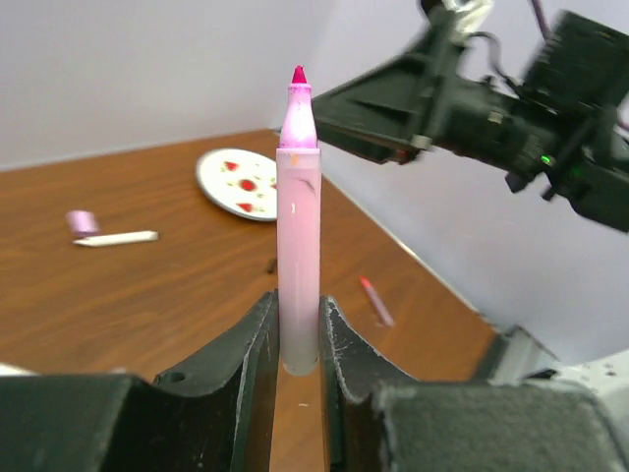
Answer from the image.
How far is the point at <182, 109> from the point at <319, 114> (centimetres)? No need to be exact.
approximately 55 cm
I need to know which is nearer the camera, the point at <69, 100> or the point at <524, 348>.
the point at <69, 100>
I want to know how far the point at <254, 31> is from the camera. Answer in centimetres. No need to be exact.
approximately 73 cm
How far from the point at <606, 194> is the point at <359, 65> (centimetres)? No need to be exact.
approximately 67 cm
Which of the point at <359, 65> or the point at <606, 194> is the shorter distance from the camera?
the point at <606, 194>
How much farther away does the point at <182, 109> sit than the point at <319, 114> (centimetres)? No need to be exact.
approximately 45 cm
